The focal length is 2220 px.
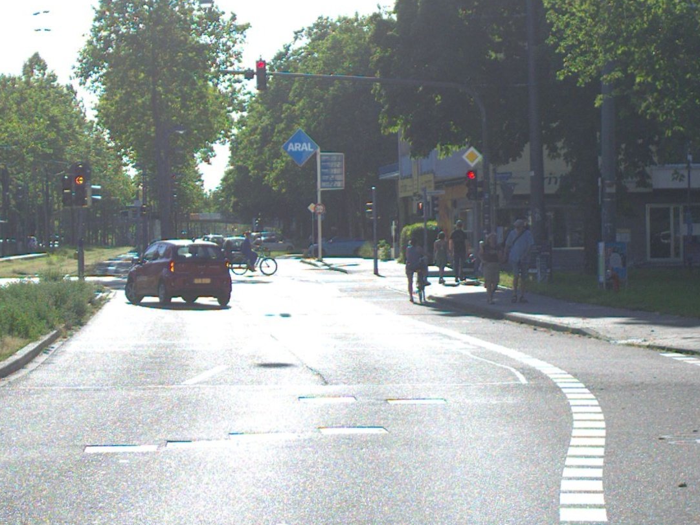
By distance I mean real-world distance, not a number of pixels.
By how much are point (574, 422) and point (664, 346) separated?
12157 millimetres

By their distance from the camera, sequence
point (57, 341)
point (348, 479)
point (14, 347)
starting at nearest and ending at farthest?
point (348, 479), point (14, 347), point (57, 341)

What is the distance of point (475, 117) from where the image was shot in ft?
203

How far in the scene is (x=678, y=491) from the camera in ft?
44.3

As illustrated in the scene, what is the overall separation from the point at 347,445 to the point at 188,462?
1803 millimetres

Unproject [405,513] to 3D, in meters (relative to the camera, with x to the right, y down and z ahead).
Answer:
(0.31, 1.39, 12.40)

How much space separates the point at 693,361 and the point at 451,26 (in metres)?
34.3

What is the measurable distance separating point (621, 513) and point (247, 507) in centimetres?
212

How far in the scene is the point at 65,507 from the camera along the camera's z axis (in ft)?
41.2

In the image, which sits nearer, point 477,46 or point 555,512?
point 555,512

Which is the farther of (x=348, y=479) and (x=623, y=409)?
(x=623, y=409)

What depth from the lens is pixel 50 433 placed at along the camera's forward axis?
1740 centimetres

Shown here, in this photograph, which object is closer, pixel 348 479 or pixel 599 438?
pixel 348 479

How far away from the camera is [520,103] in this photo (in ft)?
206

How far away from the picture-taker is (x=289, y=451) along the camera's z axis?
15.9 metres

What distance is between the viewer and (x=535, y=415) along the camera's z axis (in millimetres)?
18876

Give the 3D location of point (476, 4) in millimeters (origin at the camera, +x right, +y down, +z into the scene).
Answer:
(3411, -6923, 60190)

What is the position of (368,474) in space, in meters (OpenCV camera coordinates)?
(0.12, 1.36, 14.31)

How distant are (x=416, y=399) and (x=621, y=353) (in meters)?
8.52

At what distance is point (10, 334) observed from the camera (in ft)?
95.6

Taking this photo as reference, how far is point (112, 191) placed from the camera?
58117mm

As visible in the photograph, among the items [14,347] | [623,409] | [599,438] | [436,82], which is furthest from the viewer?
[436,82]

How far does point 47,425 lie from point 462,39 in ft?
142
